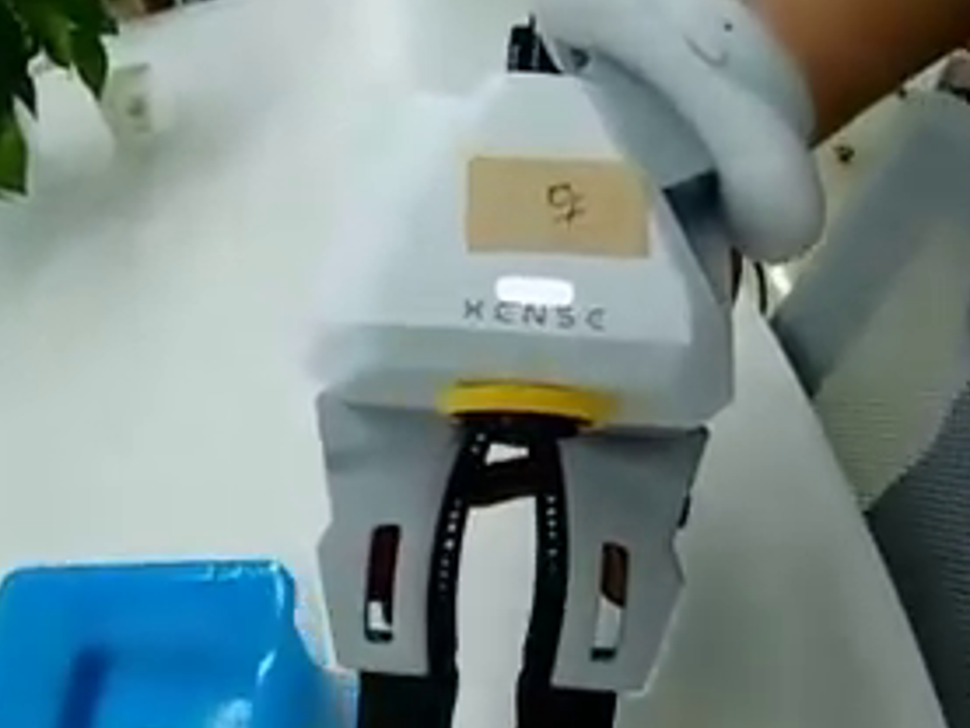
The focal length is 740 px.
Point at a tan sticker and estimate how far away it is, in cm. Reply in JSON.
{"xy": [537, 204], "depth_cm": 9.7}
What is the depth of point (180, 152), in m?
0.657
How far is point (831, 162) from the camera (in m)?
2.175
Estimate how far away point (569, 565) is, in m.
0.160
